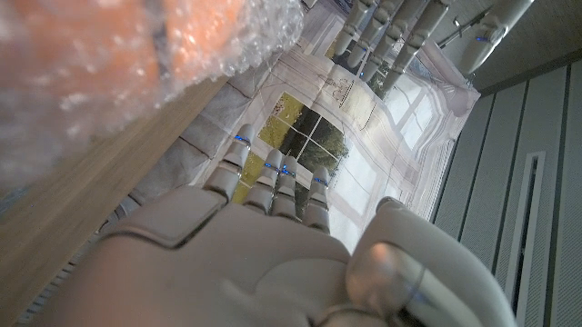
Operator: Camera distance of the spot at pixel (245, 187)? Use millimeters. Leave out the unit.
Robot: 529
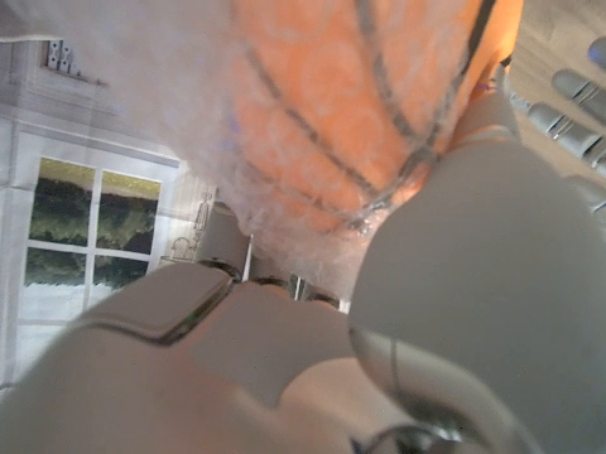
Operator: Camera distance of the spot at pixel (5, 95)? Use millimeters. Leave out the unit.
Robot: 458
